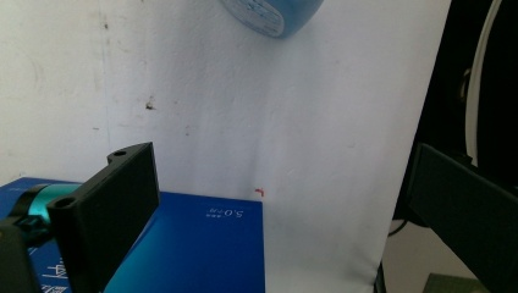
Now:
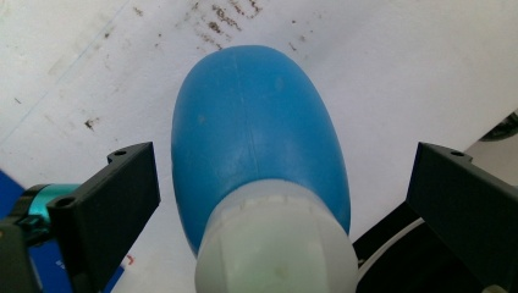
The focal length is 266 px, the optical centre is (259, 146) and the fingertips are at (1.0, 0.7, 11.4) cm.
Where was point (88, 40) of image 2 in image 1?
[99, 42]
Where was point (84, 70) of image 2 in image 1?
[114, 67]
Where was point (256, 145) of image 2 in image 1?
out of view
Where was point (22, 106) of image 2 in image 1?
[101, 130]
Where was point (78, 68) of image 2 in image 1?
[110, 70]
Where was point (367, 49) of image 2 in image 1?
out of view
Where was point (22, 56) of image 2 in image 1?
[73, 93]
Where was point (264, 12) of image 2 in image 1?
out of view
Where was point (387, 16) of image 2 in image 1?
out of view
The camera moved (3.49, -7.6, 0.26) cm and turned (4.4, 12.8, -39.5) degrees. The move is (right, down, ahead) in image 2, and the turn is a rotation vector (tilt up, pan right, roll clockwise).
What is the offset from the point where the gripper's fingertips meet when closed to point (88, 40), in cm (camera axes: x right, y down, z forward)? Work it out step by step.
In image 1: (99, 42)
Lens distortion: small
Without the rotation = (99, 42) rotated by (-4.4, -12.8, 39.5) degrees = (133, -53)
Parallax in y = -53 − 40 = -93 px
Pixels from centre = -53 − 146 = -199 px
Depth = (focal length × move down − pixels from centre × move ahead) / parallax = (266 × (-7.6) − (-199) × 0.26) / (-93) = (-2021.6 − (-51.74)) / (-93) = -1969.86 / (-93) = 21.2 cm
Right of the camera ≈ -13.8 cm
Down from the camera ≈ -8.5 cm
Offset = (right, down, depth) − fingertips = (-13.8, -8.5, 21.2) − (1.0, 0.7, 11.4) = (-14.8, -9.2, 9.8) cm
Between the fingers? no
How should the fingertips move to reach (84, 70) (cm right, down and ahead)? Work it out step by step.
In image 1: (114, 67)
Lens distortion: small
Without the rotation = (114, 67) rotated by (-4.4, -12.8, 39.5) degrees = (128, -22)
Parallax in y = -22 − 70 = -92 px
Pixels from centre = -22 − 146 = -168 px
Depth = (focal length × move down − pixels from centre × move ahead) / parallax = (266 × (-7.6) − (-168) × 0.26) / (-92) = (-2021.6 − (-43.68)) / (-92) = -1977.92 / (-92) = 21.5 cm
Right of the camera ≈ -14.2 cm
Down from the camera ≈ -6.3 cm
Offset = (right, down, depth) − fingertips = (-14.2, -6.3, 21.5) − (1.0, 0.7, 11.4) = (-15.2, -7.0, 10.1) cm
Between the fingers? no
